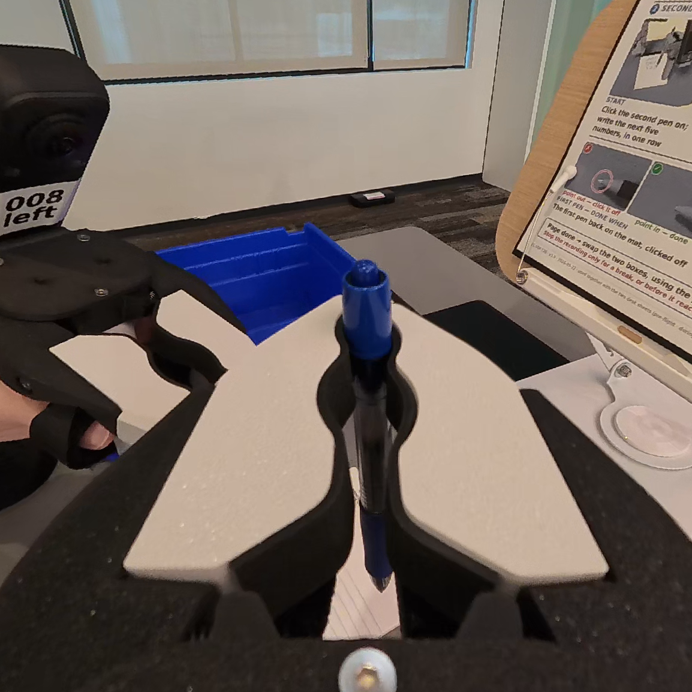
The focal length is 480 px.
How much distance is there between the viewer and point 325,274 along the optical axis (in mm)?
580

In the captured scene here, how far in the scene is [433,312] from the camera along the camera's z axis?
2.032ft

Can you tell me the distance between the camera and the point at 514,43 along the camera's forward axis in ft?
9.896

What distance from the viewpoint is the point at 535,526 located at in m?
0.067

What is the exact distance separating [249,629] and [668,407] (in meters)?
0.513

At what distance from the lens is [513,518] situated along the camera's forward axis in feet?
0.224

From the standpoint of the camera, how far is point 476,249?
8.396ft

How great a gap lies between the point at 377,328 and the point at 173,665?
7.0cm

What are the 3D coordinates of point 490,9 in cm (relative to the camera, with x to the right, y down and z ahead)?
(92.2, -212.1, 298.6)

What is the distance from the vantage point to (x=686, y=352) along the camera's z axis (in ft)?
0.946

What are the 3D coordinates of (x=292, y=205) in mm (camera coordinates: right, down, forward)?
(-319, -897, 3088)

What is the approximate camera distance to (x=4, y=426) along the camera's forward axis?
239 millimetres

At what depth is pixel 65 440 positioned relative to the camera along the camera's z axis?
0.204m

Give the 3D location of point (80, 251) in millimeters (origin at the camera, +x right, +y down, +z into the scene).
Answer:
(-123, -44, 233)
